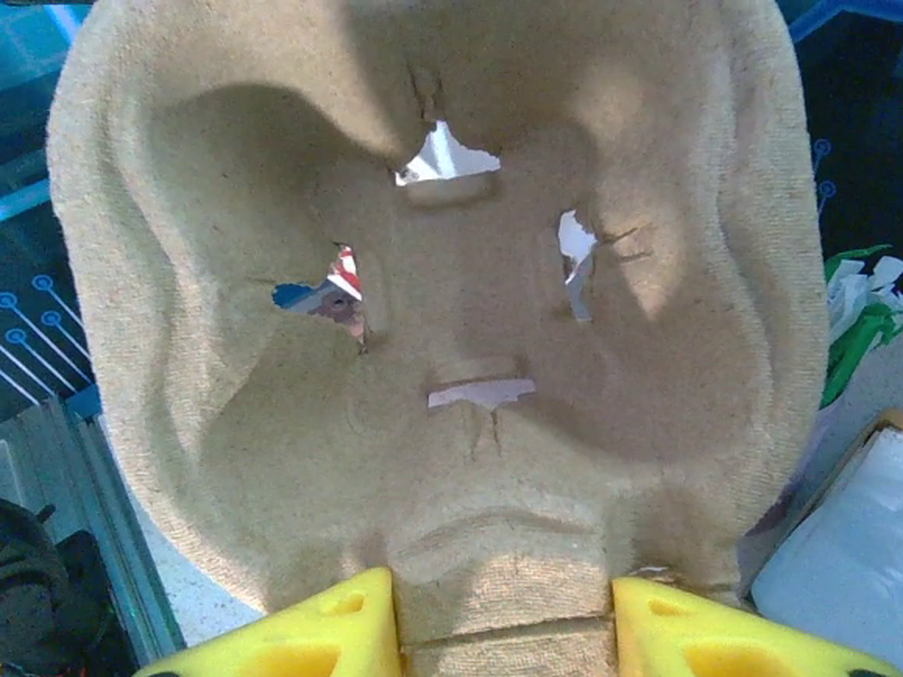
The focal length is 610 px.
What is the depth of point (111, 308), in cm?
8.2
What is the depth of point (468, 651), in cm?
8.6
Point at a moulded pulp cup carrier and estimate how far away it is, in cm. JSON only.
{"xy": [468, 312], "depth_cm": 12.2}
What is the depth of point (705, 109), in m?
0.09
